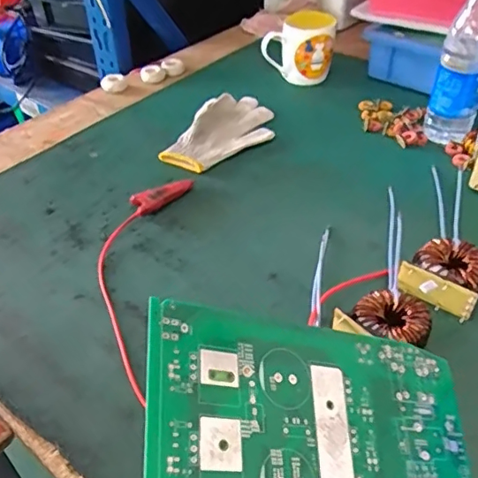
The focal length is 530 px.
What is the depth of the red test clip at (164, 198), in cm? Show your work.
Edges: (131, 205), (193, 184)
Physical span ≈ 8.5 cm
Apparent span = √((193 − 131)² + (205 − 184)²) = 65 px
Depth = focal length × physical span ÷ apparent span = 530 × 8.5 ÷ 65 = 69.3 cm
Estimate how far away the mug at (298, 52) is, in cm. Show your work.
Edges: (301, 9), (301, 86)
Physical span ≈ 12.8 cm
Apparent span = 86 − 9 = 77 px
Depth = focal length × physical span ÷ apparent span = 530 × 12.8 ÷ 77 = 88.1 cm
